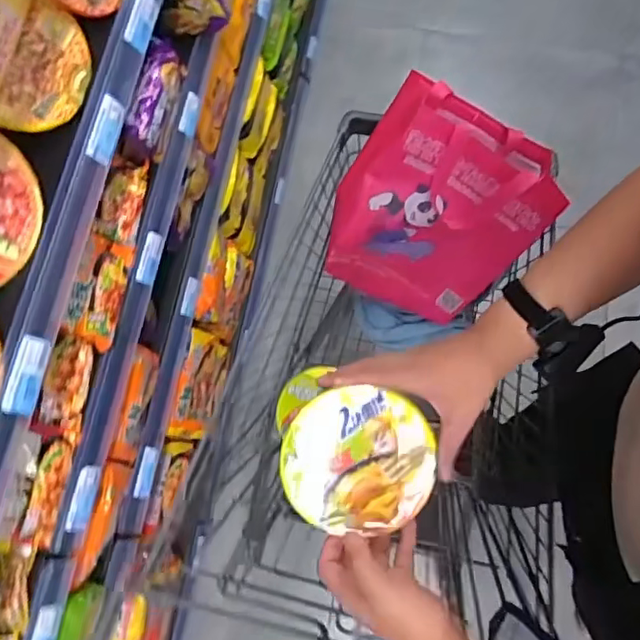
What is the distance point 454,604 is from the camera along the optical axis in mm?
774

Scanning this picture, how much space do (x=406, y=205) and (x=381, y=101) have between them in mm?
938

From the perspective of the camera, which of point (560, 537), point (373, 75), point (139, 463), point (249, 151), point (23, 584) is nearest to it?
point (560, 537)

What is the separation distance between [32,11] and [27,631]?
0.77m

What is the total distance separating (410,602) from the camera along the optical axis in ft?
1.57

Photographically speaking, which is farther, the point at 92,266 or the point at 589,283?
the point at 92,266

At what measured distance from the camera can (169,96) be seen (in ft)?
2.89

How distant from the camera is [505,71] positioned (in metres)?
1.72

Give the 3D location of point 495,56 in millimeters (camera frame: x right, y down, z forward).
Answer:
(530, -797, 1712)

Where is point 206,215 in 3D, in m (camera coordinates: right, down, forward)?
(-0.230, -0.214, 1.200)

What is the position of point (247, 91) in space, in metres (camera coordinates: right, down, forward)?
(-0.164, -0.525, 1.327)

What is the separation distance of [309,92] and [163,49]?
851 mm

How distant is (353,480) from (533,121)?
1617 millimetres

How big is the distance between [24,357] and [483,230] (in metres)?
0.63

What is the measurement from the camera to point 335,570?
52.9 cm

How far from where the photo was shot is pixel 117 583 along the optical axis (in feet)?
3.53

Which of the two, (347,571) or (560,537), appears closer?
(347,571)

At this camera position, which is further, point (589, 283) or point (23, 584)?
point (23, 584)

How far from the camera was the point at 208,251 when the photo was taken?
1212mm

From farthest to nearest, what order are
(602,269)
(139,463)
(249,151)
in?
(249,151) > (139,463) > (602,269)

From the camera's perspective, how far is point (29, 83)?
670 millimetres

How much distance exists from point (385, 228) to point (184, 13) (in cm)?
47.9

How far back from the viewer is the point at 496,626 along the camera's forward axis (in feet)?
1.48
